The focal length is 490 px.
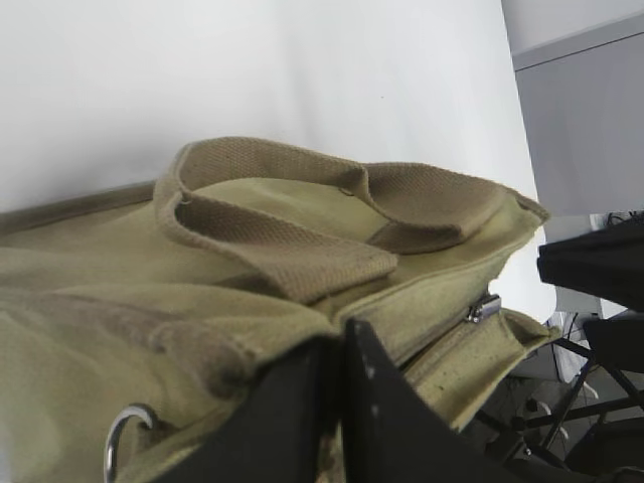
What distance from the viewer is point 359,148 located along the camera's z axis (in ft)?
1.538

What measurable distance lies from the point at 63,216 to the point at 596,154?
1.026m

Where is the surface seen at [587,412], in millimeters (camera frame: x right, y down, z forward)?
(841, 593, 1585)

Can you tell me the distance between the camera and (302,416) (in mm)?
77

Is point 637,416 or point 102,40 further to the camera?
point 637,416

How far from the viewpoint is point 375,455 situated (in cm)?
6.7

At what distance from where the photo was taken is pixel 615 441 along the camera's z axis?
140.1 centimetres

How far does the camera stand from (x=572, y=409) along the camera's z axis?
165.2 centimetres

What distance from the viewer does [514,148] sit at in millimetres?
693

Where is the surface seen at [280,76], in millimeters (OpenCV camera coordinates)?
(-34, -121, 405)

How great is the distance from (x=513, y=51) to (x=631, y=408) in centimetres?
131.2

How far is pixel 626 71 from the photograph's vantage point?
0.940 metres

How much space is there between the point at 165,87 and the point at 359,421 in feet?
1.000

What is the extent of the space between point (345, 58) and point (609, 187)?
31.43 inches

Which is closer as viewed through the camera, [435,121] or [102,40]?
[102,40]

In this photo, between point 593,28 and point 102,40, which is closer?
point 102,40

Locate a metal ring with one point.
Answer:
[116,438]

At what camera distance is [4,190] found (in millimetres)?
267
